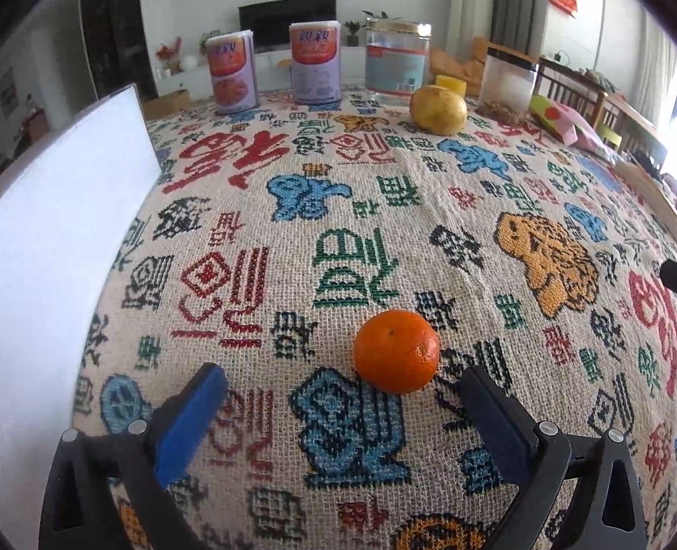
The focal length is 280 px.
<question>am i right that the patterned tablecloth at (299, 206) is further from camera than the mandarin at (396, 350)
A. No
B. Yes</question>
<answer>B</answer>
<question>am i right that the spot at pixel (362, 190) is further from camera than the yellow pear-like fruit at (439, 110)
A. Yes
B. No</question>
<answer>B</answer>
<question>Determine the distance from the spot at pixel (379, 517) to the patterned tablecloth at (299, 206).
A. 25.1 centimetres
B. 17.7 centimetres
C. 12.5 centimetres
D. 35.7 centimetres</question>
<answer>B</answer>
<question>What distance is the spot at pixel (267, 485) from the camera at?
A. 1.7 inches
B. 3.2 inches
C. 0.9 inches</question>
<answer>B</answer>
